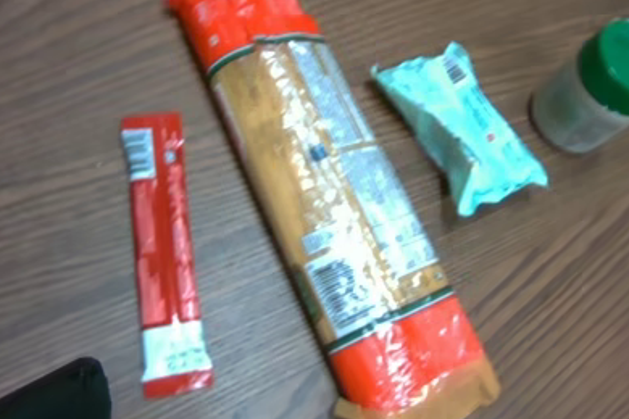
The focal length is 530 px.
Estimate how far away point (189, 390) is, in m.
0.26
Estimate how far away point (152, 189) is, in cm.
28.9
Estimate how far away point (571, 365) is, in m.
0.35
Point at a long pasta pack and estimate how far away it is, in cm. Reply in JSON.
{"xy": [413, 371], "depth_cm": 27.9}
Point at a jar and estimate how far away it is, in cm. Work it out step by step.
Location: (618, 81)
Edge pixels: (579, 52), (628, 124)
Size in the image = sqrt((628 - 579)^2 + (124 - 52)^2) = 87 px
Real size ≈ 6.1 cm
Distance = focal length * real size / size in the image = 530 * 6.1 / 87 = 37.2 cm
